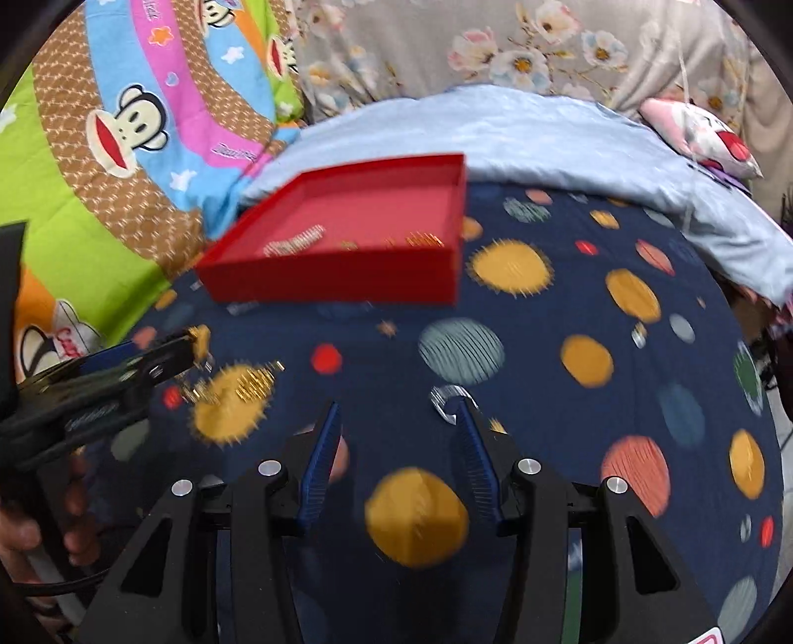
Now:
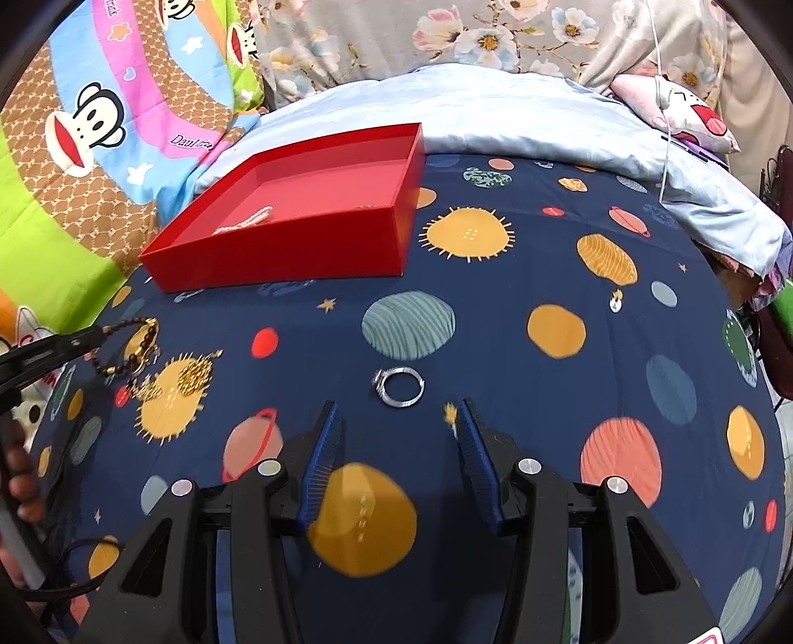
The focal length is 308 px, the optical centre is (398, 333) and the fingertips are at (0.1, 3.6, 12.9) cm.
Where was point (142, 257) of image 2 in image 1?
[195, 267]
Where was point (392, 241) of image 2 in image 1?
[447, 276]
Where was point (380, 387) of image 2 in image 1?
[440, 407]
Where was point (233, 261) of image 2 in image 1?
[293, 280]
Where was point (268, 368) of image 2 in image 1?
[332, 383]
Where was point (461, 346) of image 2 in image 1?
[508, 372]
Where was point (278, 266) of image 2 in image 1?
[333, 288]
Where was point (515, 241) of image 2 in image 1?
[555, 280]
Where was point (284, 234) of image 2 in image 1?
[341, 260]
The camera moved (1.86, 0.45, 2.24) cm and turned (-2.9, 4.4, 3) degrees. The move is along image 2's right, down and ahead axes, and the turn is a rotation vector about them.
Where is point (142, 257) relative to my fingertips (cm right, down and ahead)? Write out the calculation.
In image 1: (195, 267)
Lens distortion: too large to triangulate
Estimated depth ≈ 19.7 cm
Right of the camera ≈ -22.8 cm
Down from the camera ≈ -6.8 cm
From the fingertips = (right, down, depth) − fingertips = (-22.8, -6.8, 19.7) − (0.1, 3.6, 12.9) = (-22.9, -10.4, 6.8) cm
If I closed now, would that point be between the fingertips? no
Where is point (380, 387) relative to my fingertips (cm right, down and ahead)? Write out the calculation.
In image 1: (440, 407)
Lens distortion: small
Without the rotation = (440, 407) rotated by (2.9, -4.4, -3) degrees = (419, 389)
Shift in x = 419 − 380 = 39 px
Pixels from centre = 419 − 398 = 21 px
Depth = (focal length × move right − pixels from centre × move ahead) / shift = (308 × 1.86 − 21 × 2.24) / 39 = (572.88 − 47.04) / 39 = 525.84 / 39 = 13.5 cm
Right of the camera = (x − centre x) × depth / focal length = (380 − 398) × 13.5 / 308 = -0.8 cm
Down from the camera = (y − centre y) × depth / focal length = (387 − 333) × 13.5 / 308 = 2.4 cm
From the fingertips = (right, down, depth) − fingertips = (-0.8, 2.4, 13.5) − (0.1, 3.6, 12.9) = (-0.9, -1.2, 0.6) cm
If I closed now, would that point be between the fingertips? maybe
